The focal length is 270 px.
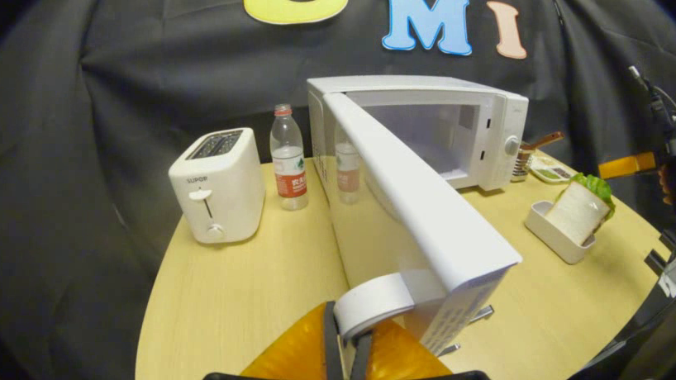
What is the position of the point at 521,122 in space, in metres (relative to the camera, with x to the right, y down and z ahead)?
(0.398, -0.171, 0.460)

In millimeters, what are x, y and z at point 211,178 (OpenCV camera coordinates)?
(-196, -20, 376)

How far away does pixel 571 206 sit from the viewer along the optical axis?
0.36 meters

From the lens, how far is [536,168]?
65.3 cm

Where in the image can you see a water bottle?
(289,158)

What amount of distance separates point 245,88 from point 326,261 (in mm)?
551

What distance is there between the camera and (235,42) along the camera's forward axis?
1.868 feet

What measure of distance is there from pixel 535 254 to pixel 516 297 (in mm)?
132

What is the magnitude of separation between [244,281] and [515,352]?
0.42 meters

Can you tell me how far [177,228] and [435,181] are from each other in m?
0.54

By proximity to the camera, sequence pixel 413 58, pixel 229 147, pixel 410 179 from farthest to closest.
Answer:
pixel 413 58
pixel 229 147
pixel 410 179

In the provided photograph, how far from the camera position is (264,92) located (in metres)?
0.66

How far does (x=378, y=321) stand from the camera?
0.352ft

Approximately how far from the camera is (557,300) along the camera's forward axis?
27.9cm

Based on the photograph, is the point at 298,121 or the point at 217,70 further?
the point at 298,121

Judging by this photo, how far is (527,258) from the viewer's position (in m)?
0.38

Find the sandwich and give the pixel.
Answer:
(577,210)

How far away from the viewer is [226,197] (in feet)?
1.31

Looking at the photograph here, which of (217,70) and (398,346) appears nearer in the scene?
(398,346)

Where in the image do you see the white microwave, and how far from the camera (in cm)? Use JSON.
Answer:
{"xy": [469, 129], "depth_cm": 51.8}

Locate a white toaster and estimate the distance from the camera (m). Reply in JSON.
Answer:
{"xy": [218, 185], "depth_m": 0.385}
